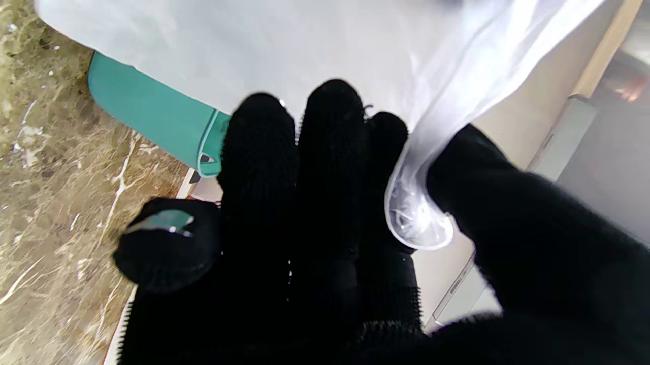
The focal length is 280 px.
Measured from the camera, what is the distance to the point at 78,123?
291 millimetres

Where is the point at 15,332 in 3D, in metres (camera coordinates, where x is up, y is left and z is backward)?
(-0.198, 0.391, -0.351)

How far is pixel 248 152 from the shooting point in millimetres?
74

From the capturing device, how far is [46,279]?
14.11 inches

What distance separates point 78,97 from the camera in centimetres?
27.8

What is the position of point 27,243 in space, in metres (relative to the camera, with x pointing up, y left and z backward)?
(-0.069, 0.322, -0.304)

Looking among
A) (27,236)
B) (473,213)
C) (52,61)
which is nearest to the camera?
(473,213)

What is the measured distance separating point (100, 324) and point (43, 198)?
388 millimetres

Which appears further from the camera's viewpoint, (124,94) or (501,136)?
(501,136)

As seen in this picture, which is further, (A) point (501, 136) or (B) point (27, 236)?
(A) point (501, 136)

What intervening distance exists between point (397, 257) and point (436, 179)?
0.029 meters

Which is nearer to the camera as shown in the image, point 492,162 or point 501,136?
point 492,162

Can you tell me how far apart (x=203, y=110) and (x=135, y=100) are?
0.075 meters

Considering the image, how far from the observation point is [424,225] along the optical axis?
0.091 meters

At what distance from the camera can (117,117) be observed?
290 mm

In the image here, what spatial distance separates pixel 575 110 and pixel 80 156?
2.884ft

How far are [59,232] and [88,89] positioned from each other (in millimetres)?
187

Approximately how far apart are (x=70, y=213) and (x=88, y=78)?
0.175 metres

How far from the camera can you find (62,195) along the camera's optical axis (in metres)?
0.316

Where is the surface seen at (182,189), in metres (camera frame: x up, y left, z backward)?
(-0.018, 0.284, -0.593)

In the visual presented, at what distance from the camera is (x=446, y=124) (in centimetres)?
8.1

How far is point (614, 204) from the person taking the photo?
60.8cm

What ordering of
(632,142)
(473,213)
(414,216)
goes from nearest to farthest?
1. (473,213)
2. (414,216)
3. (632,142)
